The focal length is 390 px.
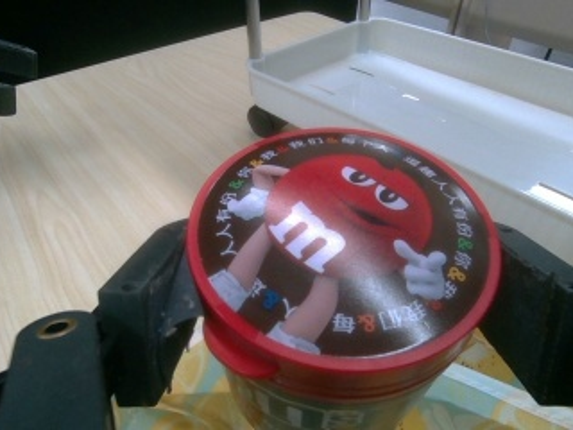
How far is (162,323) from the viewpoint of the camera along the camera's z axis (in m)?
0.073

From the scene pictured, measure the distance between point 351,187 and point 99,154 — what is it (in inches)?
14.03

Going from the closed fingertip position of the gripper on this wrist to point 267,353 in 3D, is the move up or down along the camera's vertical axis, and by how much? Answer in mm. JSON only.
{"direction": "down", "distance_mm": 17}

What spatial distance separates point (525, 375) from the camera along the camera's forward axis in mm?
76

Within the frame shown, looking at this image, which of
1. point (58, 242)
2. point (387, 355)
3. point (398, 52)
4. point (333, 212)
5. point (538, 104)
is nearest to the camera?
point (387, 355)

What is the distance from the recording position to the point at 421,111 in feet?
1.206

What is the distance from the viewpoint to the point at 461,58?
406 mm

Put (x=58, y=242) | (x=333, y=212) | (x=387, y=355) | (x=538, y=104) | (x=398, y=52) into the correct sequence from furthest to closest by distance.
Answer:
(x=398, y=52), (x=538, y=104), (x=58, y=242), (x=333, y=212), (x=387, y=355)

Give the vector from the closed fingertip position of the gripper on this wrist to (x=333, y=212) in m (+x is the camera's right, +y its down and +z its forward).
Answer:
(-0.001, -0.007, -0.028)

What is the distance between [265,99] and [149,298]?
30.9cm

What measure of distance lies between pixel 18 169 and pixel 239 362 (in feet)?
1.274

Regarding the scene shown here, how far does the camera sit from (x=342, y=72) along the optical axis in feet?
1.416

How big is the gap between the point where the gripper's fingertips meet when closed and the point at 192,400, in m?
0.116

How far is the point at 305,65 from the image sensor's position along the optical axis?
1.337 ft

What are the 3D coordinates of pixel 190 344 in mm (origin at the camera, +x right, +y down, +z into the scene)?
(-46, 63, 190)

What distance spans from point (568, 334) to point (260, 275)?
5.6 centimetres

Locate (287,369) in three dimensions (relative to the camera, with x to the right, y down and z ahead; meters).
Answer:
(0.000, 0.026, 0.066)

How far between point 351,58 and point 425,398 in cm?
39.9

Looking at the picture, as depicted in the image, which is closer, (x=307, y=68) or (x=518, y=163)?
(x=518, y=163)

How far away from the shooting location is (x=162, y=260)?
0.248 ft

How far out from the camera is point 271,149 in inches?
3.90

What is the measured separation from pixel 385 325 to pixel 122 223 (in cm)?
28.5

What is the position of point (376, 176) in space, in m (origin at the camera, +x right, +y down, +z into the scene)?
(0.021, -0.009, 0.092)

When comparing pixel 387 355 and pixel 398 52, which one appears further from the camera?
pixel 398 52

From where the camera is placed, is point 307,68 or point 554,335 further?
point 307,68

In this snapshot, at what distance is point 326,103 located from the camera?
29.9 centimetres

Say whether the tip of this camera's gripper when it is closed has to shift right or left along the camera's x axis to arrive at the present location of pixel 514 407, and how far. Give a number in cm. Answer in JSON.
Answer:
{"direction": "right", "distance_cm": 7.1}
